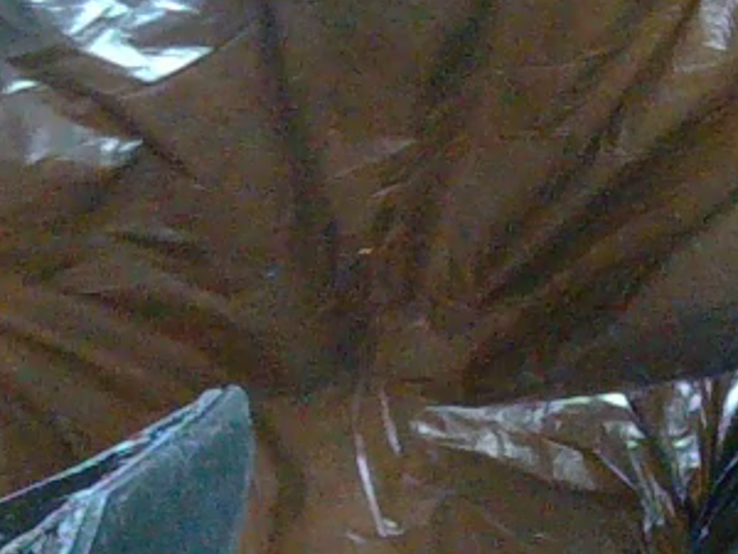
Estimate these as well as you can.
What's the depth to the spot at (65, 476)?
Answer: 11.3 centimetres.
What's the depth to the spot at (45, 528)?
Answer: 9.6 centimetres.
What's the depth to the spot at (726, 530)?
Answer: 20.3 centimetres.
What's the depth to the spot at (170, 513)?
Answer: 12.1 centimetres.
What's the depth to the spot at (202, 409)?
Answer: 13.8 centimetres.
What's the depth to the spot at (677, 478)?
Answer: 20.6 centimetres.
